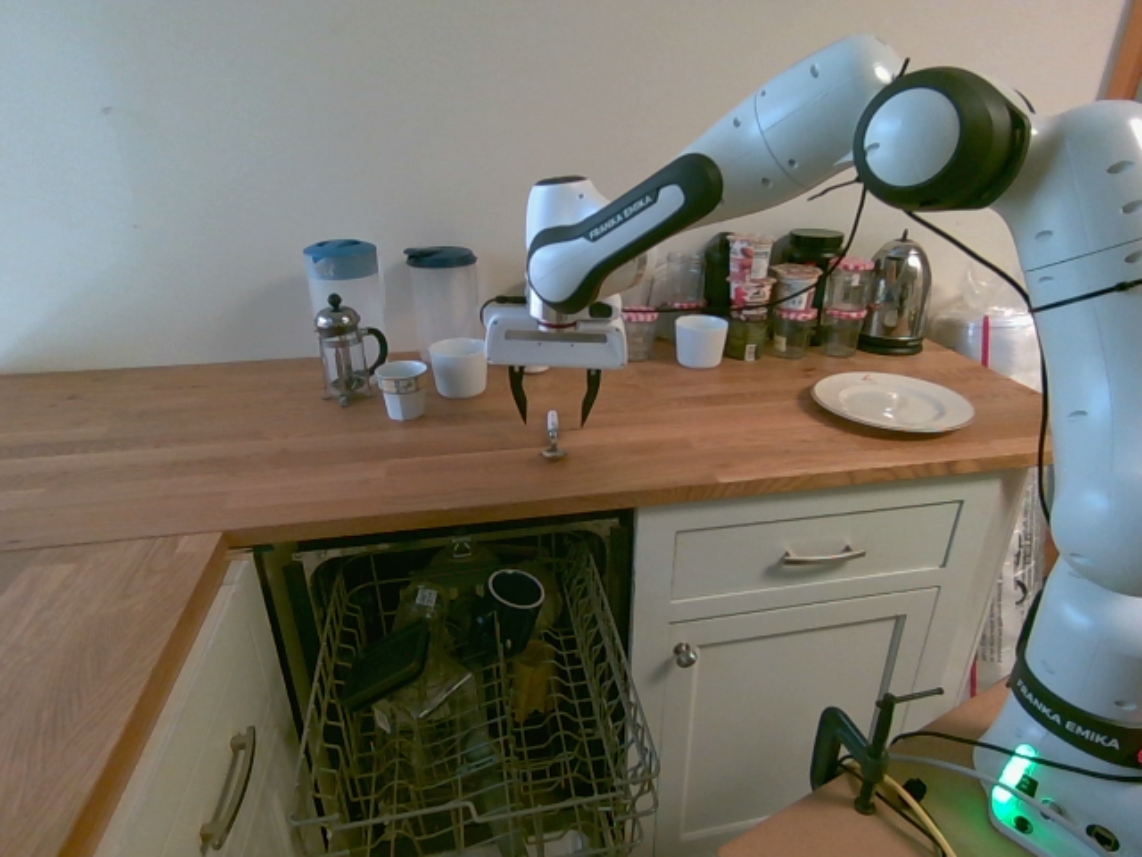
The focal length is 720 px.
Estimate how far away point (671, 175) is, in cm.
69.7
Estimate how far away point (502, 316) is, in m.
0.97
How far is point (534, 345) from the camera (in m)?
0.99
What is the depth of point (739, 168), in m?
0.68
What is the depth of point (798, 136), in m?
0.64
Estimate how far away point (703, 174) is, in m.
0.68
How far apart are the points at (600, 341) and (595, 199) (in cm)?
19.8
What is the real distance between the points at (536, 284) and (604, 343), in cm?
19.9
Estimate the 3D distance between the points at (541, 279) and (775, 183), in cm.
26.6
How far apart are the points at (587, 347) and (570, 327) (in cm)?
4.0
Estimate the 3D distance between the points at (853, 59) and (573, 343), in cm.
49.1
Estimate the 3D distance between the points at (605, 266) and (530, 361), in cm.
26.8
